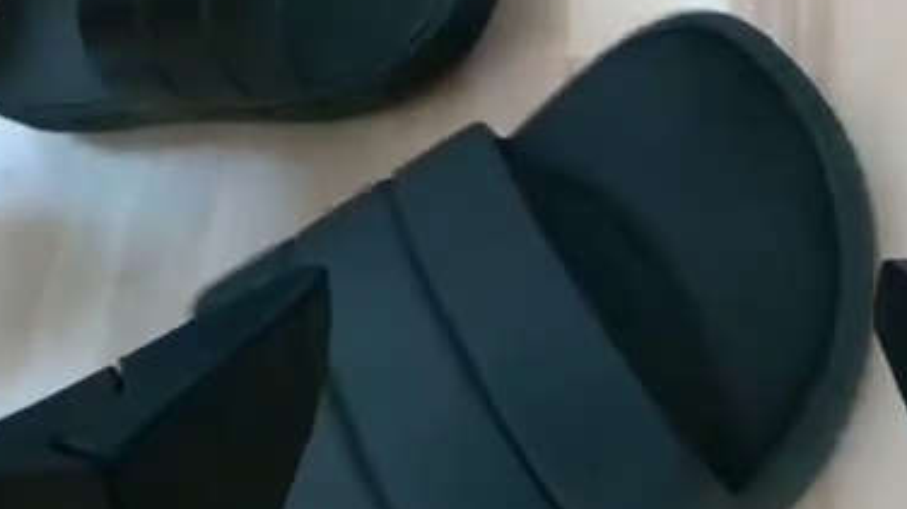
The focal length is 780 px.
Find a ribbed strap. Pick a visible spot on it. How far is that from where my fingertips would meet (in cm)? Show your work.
Where the fingertips would meet: pixel (604, 289), depth ≈ 11.0 cm
Ribbed strap: pixel (640, 495), depth ≈ 14.7 cm
Forward = object depth - fingertip depth = 14.7 - 11.0 = 3.7 cm
Right of the fingertips ≈ 1.0 cm
Down from the fingertips ≈ 4.6 cm
Straight-line distance = sqrt(forward^2 + right^2 + down^2) = sqrt(3.7^2 + 1.0^2 + 4.6^2) = 6.0 cm
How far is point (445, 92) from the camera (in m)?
0.240
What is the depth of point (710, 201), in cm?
17.5
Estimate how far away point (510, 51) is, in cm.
23.3
